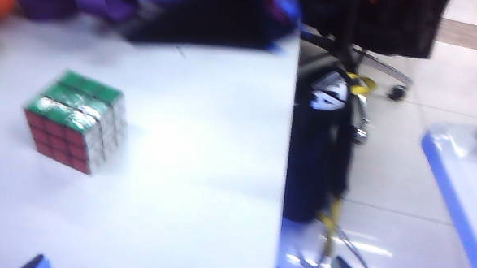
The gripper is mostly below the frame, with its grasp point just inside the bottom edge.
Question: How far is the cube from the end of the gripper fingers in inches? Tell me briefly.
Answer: My estimate: 8.9 in.

